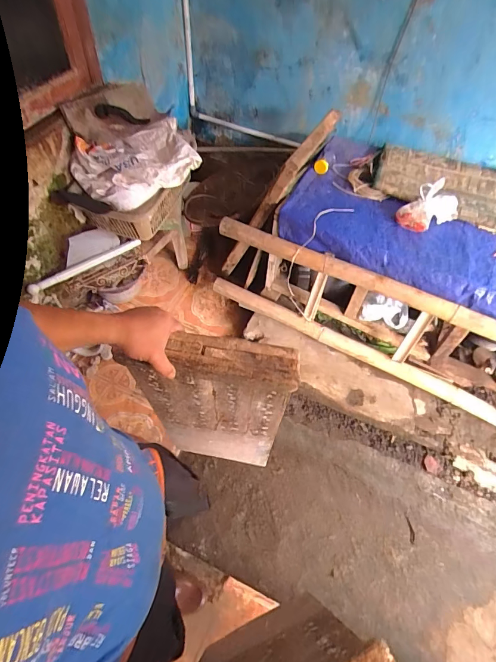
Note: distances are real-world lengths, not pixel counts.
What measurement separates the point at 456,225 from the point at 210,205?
1129 mm

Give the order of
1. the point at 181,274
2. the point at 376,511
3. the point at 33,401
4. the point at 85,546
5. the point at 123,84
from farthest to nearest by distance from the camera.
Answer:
the point at 181,274 → the point at 123,84 → the point at 376,511 → the point at 85,546 → the point at 33,401

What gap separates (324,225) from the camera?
133.7 centimetres

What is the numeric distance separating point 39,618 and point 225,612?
1.127 meters

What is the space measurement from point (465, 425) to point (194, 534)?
111.8cm

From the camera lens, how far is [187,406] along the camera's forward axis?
0.811 metres

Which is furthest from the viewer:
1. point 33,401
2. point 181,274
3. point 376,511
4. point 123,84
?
point 181,274

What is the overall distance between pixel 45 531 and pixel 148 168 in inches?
49.64

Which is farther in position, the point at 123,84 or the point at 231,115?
the point at 231,115

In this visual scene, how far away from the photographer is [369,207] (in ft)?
4.657

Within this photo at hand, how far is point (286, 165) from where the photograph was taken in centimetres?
127.7

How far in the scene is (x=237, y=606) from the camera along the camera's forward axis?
1145 millimetres

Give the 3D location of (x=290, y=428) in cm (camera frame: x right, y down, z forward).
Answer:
(17.1, 39.6, 148.3)

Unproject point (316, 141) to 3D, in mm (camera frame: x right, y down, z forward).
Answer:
(260, -714, 1378)

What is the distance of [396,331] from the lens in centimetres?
158.2

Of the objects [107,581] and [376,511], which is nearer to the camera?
[107,581]

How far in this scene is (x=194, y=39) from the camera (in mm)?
1698

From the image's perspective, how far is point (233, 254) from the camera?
177.5cm

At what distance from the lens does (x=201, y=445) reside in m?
1.113

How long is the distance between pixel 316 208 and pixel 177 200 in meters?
0.624

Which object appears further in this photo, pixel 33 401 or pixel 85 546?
pixel 85 546

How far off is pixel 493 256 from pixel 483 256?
0.046 m

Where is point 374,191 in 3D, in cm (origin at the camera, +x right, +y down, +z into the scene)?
(50.3, -55.7, 145.5)
